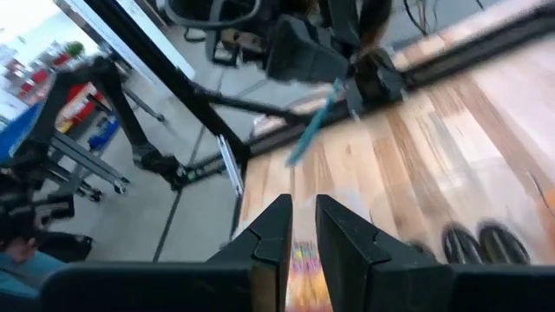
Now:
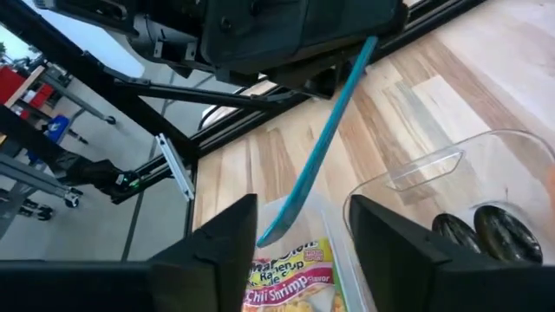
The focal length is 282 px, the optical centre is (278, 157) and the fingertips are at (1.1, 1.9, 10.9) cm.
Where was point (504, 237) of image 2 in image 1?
[500, 249]
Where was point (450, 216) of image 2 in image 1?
[458, 225]
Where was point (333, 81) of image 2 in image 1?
[373, 104]
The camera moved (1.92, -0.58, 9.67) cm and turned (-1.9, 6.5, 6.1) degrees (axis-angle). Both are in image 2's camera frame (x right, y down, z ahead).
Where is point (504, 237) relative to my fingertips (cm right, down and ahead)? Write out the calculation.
Same point in image 1: (500, 249)
Lens distortion: small
Without the rotation = (500, 249) rotated by (1.9, -6.5, -6.1) degrees = (458, 212)
Disparity in x = 458 − 504 = -46 px
Pixels from centre = 458 − 278 = 180 px
Depth = (focal length × move right − pixels from centre × move ahead) ÷ disparity = (282 × 1.92 − 180 × 9.67) ÷ (-46) = (541.44 − 1740.6) ÷ (-46) = -1199.16 ÷ (-46) = 26.1 cm
Right of the camera ≈ 21.2 cm
Down from the camera ≈ 7.6 cm
From the fingertips = (right, down, depth) − fingertips = (21.2, 7.6, 26.1) − (1.1, 1.9, 10.9) = (20.1, 5.7, 15.2) cm
Between the fingers? no
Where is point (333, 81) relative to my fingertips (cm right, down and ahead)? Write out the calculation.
Same point in image 1: (373, 104)
Lens distortion: small
Without the rotation = (373, 104) rotated by (1.9, -6.5, -6.1) degrees = (333, 88)
Disparity in y = 88 − 81 = 7 px, too small to triangulate
Depth by eye ≈ 21.6 cm
Right of the camera = (x − centre x) × depth ÷ focal length = (333 − 278) × 21.6 ÷ 282 = 4.2 cm
Down from the camera = (y − centre y) × depth ÷ focal length = (81 − 157) × 21.6 ÷ 282 = -5.8 cm
From the fingertips = (right, down, depth) − fingertips = (4.2, -5.8, 21.6) − (1.1, 1.9, 10.9) = (3.1, -7.7, 10.7) cm
Between the fingers? no
